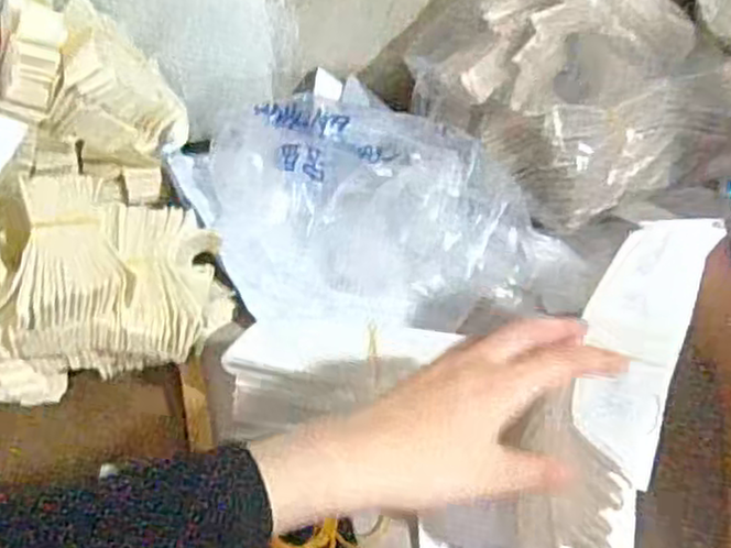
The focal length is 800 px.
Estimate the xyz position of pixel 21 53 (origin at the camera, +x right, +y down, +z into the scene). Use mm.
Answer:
(-255, -164, 581)

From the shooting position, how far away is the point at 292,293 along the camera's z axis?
651 millimetres

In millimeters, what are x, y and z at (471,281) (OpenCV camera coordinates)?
(86, 6, 654)

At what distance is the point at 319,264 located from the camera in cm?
66.7

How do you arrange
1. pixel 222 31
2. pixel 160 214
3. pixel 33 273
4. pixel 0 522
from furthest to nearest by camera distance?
1. pixel 222 31
2. pixel 160 214
3. pixel 33 273
4. pixel 0 522

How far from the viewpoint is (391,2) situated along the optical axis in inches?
29.57

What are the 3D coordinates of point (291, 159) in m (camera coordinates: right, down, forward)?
(-0.064, -0.100, 0.689)

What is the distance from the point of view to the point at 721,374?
570mm

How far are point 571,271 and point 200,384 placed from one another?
0.313 m

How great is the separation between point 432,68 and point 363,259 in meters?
0.194

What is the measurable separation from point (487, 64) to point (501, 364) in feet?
1.290

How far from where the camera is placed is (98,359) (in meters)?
0.572

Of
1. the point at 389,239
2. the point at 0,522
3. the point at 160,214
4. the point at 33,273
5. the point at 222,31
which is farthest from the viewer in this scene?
the point at 222,31

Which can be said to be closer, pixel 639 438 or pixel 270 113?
pixel 639 438

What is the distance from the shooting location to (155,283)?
1.836 ft

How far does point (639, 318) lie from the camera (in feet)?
1.584

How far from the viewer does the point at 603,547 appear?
443 mm

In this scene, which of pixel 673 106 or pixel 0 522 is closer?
pixel 0 522

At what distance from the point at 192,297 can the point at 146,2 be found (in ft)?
0.925

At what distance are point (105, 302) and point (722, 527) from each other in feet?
1.427

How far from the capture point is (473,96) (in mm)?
696

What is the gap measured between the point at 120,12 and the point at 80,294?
29.3cm

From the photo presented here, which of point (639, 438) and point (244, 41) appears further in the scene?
point (244, 41)
